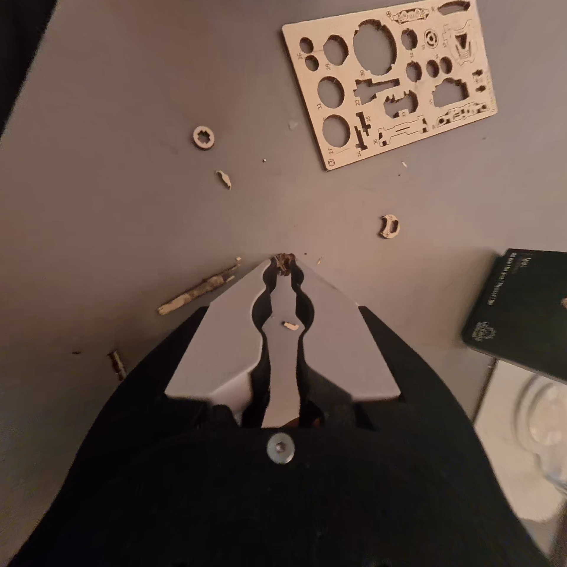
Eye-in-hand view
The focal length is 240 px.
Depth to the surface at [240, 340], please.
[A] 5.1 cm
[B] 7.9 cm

[B] 7.9 cm

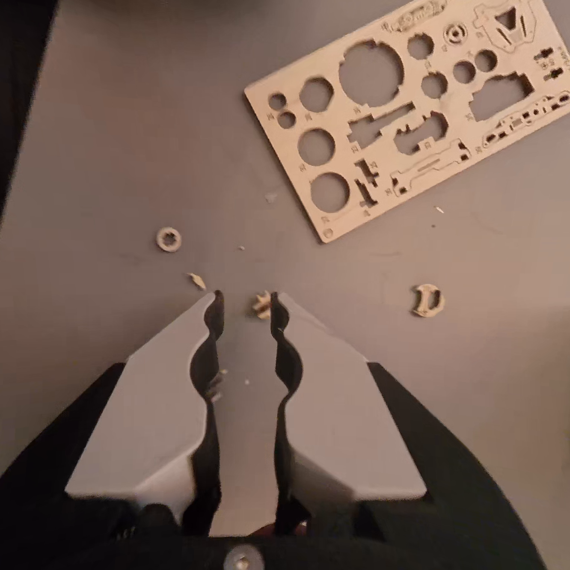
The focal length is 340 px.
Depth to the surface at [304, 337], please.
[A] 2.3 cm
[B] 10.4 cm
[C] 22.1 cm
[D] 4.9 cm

[B] 10.4 cm

